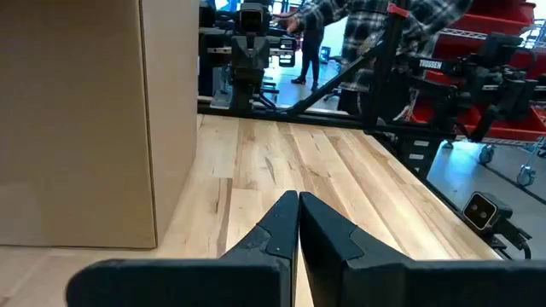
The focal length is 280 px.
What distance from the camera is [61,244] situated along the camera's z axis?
0.279 metres

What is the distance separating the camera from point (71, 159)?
9.37 inches

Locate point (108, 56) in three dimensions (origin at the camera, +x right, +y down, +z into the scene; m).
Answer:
(-0.126, -0.075, 0.206)

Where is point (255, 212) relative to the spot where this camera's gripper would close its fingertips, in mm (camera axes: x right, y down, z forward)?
(-38, 60, 274)

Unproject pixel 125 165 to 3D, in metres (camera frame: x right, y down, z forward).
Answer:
(-0.136, 0.008, 0.249)

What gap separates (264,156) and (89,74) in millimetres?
367

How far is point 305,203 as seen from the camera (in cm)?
9.3

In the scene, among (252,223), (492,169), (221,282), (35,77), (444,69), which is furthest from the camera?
(492,169)

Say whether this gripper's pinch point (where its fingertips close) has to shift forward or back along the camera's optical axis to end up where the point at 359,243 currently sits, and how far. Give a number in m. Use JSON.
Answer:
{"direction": "back", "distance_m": 0.045}

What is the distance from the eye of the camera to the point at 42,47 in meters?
0.196

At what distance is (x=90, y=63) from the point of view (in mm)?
206

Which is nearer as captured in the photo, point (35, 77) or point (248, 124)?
point (35, 77)

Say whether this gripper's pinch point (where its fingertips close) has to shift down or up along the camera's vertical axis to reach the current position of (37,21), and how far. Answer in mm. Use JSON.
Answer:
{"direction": "up", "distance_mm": 112}

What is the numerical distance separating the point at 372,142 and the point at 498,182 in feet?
8.318

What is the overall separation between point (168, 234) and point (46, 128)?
6.48 inches

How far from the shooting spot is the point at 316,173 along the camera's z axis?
0.516 metres

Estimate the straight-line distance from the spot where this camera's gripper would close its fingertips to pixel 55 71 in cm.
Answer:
21.5

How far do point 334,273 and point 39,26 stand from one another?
24.8 centimetres

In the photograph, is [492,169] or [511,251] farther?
[492,169]

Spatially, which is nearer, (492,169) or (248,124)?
(248,124)

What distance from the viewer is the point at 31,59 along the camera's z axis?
0.199 m

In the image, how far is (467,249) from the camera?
1.219ft

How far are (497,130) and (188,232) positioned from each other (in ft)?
9.111

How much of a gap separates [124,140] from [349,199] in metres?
0.336

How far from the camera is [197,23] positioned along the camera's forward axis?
0.392m

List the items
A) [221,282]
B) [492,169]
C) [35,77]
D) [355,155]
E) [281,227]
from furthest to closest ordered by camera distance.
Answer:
[492,169], [355,155], [35,77], [281,227], [221,282]

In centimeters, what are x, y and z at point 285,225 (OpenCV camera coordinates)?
(0.3, 1.9, 7.5)
